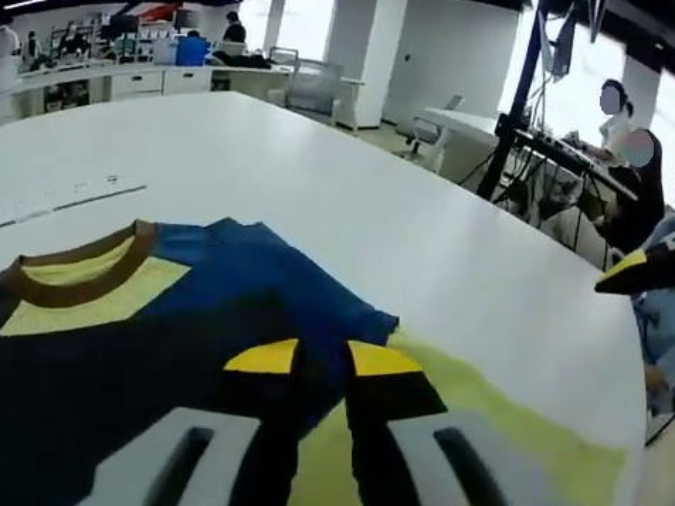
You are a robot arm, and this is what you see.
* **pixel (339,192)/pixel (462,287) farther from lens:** pixel (339,192)
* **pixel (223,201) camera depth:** 291 mm
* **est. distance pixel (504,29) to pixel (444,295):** 5005 mm
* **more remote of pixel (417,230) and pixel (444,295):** pixel (417,230)
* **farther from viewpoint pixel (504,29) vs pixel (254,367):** pixel (504,29)
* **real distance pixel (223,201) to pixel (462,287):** 249 mm
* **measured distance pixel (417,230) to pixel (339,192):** 108 mm
